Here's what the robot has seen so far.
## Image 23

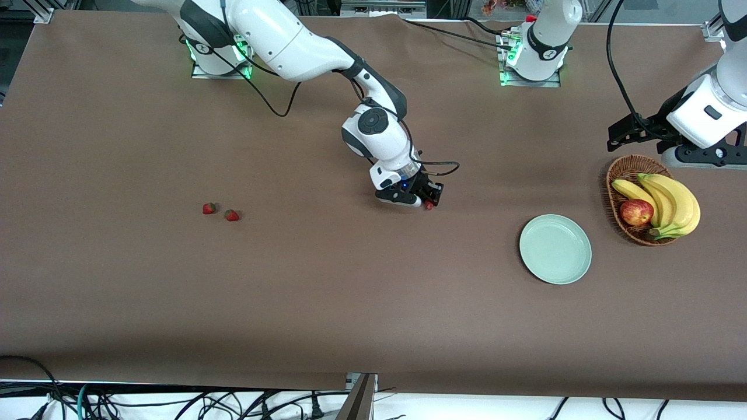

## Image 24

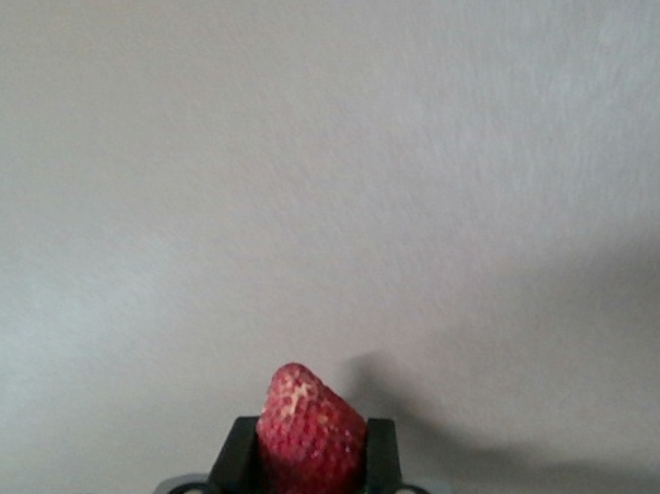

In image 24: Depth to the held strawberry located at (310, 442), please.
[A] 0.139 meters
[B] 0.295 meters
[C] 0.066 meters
[A]
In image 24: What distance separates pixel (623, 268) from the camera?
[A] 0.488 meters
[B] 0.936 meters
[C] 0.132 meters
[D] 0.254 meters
[C]
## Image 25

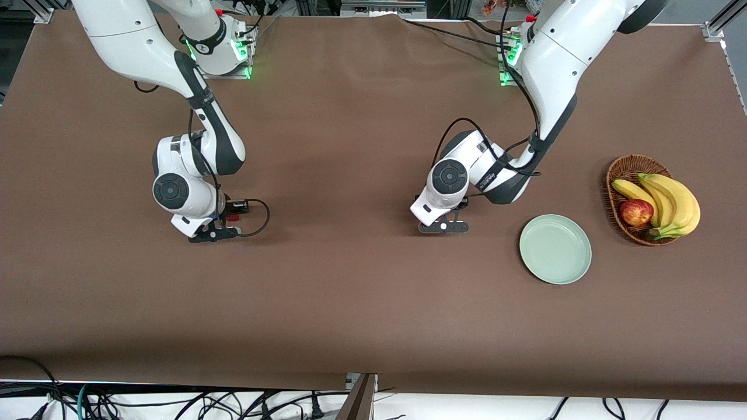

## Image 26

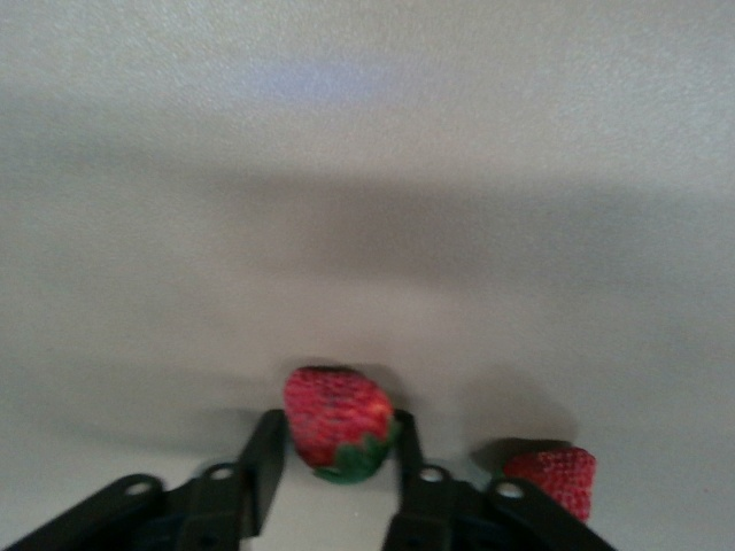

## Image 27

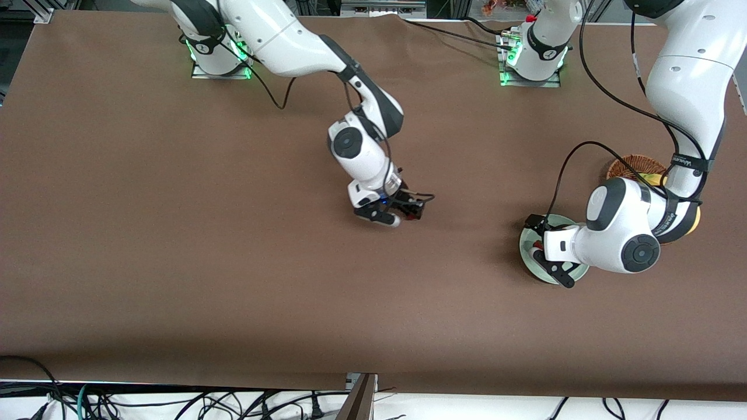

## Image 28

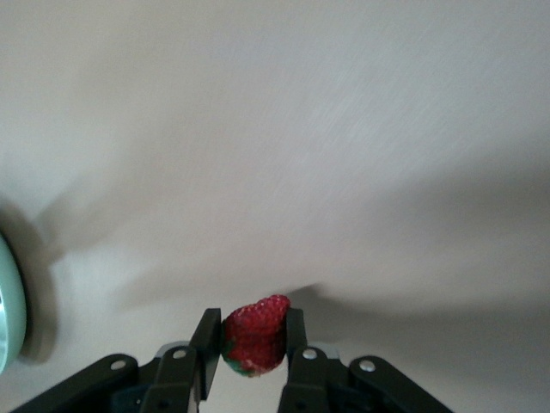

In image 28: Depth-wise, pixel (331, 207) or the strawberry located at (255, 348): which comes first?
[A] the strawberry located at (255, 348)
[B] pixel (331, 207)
[A]
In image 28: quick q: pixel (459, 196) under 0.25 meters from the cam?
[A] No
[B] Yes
[B]
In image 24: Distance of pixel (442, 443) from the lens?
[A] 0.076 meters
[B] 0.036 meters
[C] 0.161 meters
[C]
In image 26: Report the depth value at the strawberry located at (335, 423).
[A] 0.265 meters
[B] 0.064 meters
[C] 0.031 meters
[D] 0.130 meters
[D]
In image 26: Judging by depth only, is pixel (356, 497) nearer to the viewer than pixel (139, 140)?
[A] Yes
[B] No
[B]
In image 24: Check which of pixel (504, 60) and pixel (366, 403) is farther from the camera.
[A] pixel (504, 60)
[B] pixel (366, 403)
[B]
